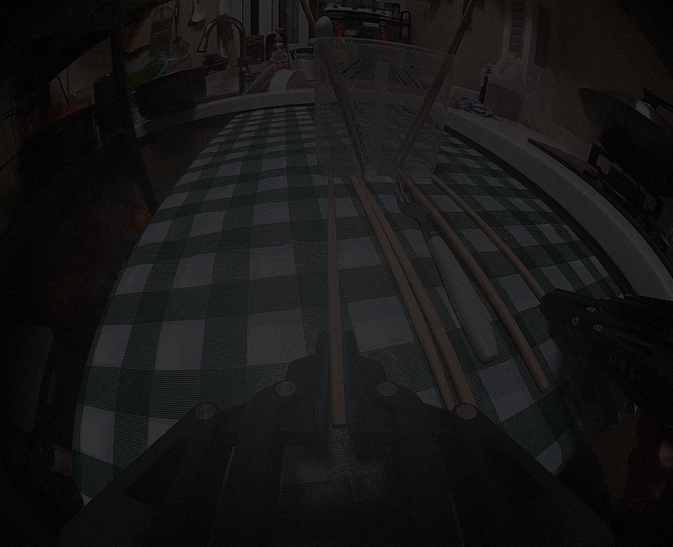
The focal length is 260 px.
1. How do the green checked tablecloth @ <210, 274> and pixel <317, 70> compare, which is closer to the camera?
The green checked tablecloth @ <210, 274>.
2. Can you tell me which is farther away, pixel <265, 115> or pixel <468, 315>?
Pixel <265, 115>.
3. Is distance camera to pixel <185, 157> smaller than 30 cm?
No.
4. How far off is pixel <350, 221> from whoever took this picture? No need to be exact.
Approximately 21 cm.
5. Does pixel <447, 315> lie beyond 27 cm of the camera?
No.
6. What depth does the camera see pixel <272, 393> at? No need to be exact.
Approximately 7 cm.
